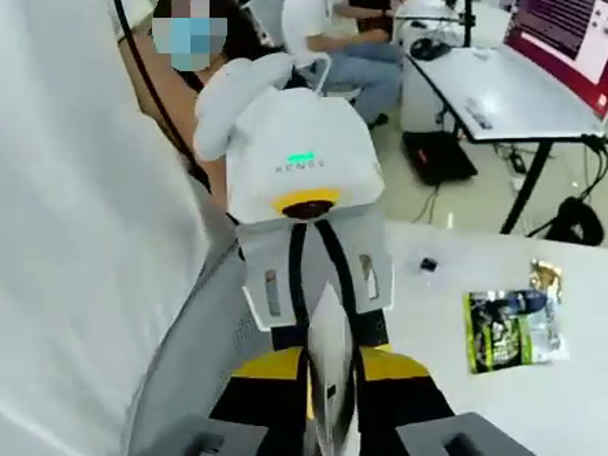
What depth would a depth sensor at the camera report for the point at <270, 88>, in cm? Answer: Around 11 centimeters.
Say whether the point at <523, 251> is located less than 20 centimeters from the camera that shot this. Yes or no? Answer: No.
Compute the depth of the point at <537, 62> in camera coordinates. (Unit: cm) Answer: Around 35 centimeters.
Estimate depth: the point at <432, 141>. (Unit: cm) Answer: Around 155 centimeters.
